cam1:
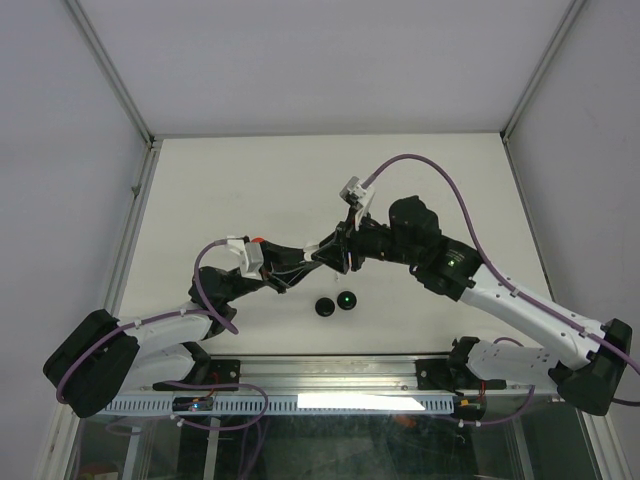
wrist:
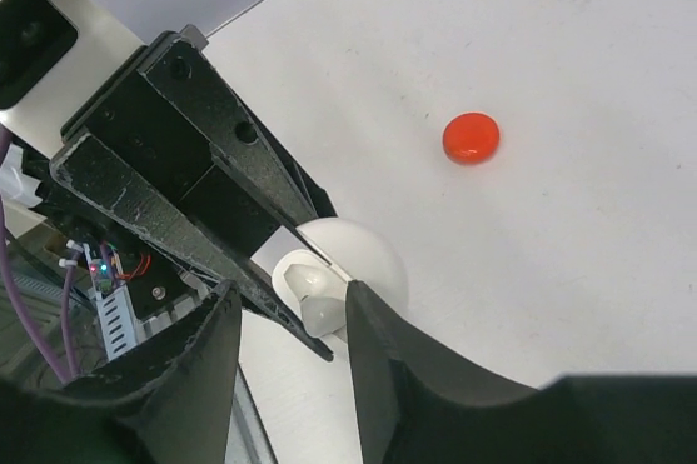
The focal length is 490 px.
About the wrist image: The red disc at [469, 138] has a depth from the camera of 432 millimetres.
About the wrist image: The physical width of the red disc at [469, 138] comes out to 49 millimetres.
